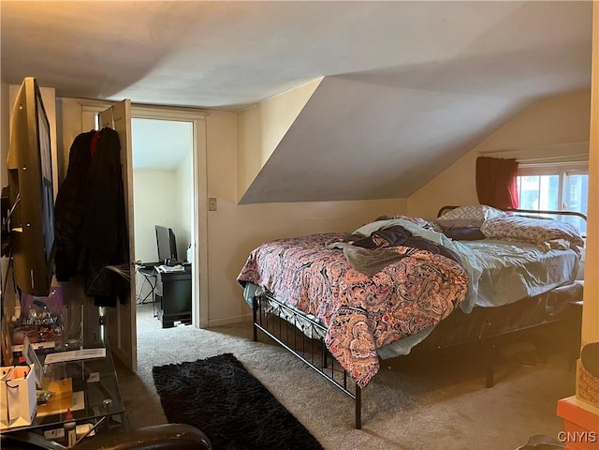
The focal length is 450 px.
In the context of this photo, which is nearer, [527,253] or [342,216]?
[527,253]

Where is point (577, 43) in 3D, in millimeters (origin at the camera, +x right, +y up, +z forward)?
(1549, 1008, 2498)

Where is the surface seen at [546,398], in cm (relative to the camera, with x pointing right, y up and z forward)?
(151, -107, 276)

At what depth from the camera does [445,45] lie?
2.39 m

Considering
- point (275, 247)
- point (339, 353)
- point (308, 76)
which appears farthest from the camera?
point (275, 247)

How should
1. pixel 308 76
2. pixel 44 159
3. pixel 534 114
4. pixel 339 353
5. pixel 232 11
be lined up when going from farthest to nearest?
1. pixel 534 114
2. pixel 308 76
3. pixel 339 353
4. pixel 232 11
5. pixel 44 159

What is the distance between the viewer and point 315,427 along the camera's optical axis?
2.47 meters

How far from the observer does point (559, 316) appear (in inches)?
129

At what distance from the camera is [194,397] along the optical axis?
280cm

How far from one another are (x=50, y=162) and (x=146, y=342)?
2223 millimetres

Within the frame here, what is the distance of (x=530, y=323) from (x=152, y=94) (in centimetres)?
322

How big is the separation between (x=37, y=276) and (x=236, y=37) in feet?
4.65

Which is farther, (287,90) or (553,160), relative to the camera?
(553,160)

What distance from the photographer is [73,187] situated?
3.22 metres

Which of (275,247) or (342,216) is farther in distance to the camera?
(342,216)

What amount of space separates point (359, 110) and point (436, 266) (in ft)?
4.82

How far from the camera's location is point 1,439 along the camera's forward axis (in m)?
1.36

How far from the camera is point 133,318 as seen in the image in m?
3.13

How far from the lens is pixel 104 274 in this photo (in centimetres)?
318

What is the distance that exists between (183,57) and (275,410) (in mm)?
2072

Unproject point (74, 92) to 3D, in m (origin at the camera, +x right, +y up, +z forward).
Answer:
(-1.66, 0.98, 3.31)

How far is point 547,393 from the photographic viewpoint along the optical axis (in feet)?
9.28

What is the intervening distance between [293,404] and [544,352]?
201 centimetres
